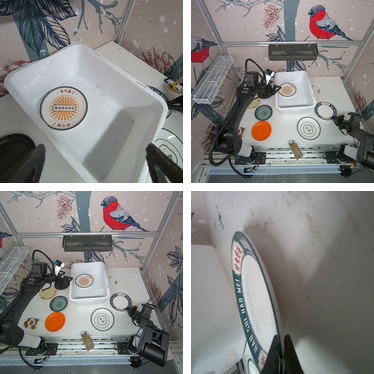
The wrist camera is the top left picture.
What depth would a depth sensor at the camera report for the black plate seen at (3, 156) (centimetres)?
about 29.9 centimetres

Is the black plate seen at (3, 156) found on the right side of the jaws from the camera's view? Write 1 for yes and 0 for no.
0

